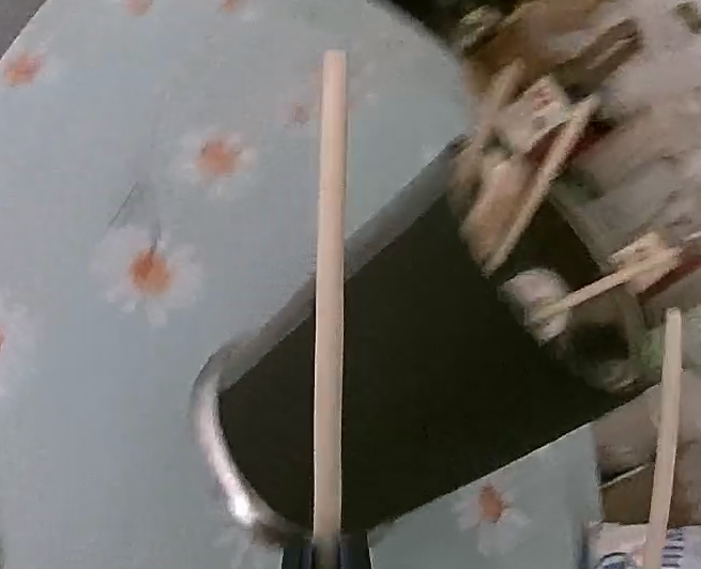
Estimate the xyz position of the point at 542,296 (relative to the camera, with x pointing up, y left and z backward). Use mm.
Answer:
(-4, -81, -272)

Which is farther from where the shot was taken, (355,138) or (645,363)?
(355,138)

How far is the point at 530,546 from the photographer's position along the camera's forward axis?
1.223 ft

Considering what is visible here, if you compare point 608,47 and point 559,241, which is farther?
point 608,47

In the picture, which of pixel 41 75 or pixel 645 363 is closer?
pixel 645 363

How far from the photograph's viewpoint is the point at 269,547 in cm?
27.2

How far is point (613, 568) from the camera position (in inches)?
14.50

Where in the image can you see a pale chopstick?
[328, 360]

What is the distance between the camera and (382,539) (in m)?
0.312

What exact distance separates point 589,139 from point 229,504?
495 millimetres

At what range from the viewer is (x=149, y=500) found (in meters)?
0.252

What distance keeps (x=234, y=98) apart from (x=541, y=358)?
1.092 feet

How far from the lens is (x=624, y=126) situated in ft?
1.870

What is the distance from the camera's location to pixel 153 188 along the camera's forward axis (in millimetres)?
353

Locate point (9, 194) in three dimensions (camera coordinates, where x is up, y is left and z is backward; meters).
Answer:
(0.050, 0.166, -0.294)

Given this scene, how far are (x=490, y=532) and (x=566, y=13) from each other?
0.558 meters

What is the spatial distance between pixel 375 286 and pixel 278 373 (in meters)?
0.061

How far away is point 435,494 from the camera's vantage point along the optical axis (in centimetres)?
24.9
